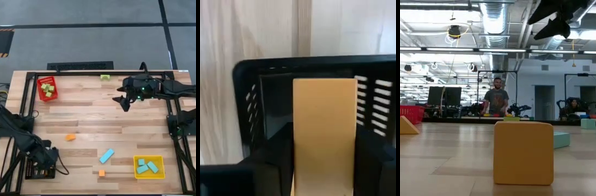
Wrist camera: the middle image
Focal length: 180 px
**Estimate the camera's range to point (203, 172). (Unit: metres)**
0.036

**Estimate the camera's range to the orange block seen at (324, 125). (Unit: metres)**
0.077

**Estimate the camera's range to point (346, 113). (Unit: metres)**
0.075

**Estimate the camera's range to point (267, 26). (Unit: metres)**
0.138

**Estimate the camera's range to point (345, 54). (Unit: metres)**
0.163

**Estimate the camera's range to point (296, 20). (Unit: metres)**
0.143

